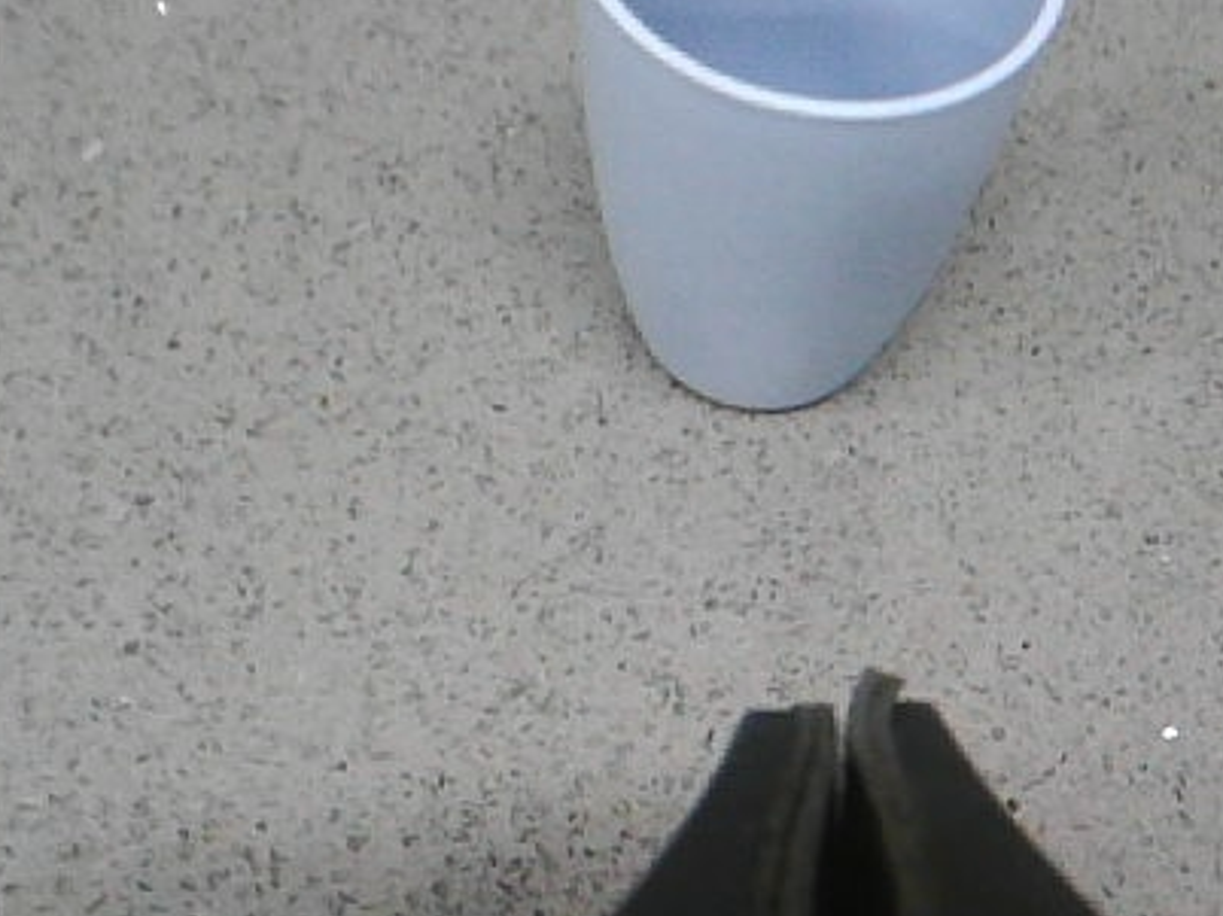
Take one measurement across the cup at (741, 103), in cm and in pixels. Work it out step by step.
Physical size ≈ 7.0 cm
Endpoints: (585, 103), (1017, 103)
Size in pixels = 1017 − 585 = 432 px
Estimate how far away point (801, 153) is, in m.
0.222
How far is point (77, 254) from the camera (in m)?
0.306
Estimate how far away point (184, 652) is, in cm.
26.9
